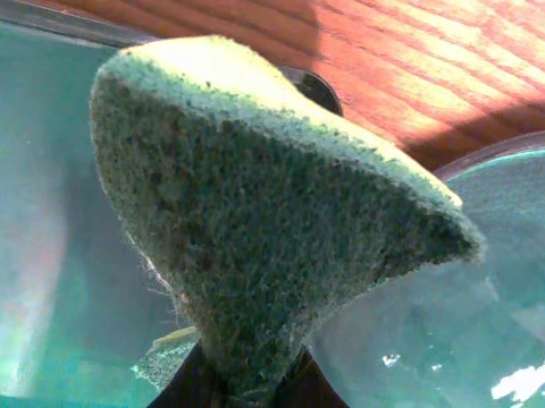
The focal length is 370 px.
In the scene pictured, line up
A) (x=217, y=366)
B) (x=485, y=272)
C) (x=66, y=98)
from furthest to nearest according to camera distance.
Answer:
(x=485, y=272)
(x=66, y=98)
(x=217, y=366)

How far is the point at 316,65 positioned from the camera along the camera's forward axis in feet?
0.633

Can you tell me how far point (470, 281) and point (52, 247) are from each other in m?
0.260

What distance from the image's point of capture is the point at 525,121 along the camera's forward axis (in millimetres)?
226

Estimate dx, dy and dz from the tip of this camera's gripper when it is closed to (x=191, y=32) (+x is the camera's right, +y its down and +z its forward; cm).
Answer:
(-3.3, -11.8, 8.2)

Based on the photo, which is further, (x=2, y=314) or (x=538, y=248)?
(x=538, y=248)

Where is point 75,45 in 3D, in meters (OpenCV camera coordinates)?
(-0.093, -0.075, 0.167)

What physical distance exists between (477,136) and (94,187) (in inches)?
8.64

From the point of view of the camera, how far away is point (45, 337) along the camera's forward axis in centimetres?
21.2

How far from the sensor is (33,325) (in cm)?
20.8

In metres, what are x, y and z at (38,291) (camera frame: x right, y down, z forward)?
(-0.135, 0.050, 0.202)

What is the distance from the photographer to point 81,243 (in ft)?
0.649

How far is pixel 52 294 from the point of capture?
0.204 metres

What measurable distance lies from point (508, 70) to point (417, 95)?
0.054m

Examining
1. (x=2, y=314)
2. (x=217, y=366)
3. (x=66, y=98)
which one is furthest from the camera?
(x=2, y=314)

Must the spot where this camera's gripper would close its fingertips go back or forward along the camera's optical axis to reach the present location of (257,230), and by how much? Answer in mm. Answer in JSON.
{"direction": "back", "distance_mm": 29}

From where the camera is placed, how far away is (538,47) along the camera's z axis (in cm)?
21.2

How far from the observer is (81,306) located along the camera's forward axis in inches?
8.27

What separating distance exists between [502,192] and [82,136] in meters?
0.244

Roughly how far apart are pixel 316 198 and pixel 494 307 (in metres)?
0.251

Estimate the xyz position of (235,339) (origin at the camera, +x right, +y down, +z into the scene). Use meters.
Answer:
(-0.007, 0.026, 0.069)

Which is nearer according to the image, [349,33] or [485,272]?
[349,33]

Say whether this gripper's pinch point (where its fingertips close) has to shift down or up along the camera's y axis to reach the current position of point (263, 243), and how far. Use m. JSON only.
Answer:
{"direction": "up", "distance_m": 0.027}

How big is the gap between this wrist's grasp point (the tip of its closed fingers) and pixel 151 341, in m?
0.158

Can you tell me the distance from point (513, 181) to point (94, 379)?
0.289 meters

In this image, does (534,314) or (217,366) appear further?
(534,314)

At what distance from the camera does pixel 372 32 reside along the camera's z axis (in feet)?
0.634
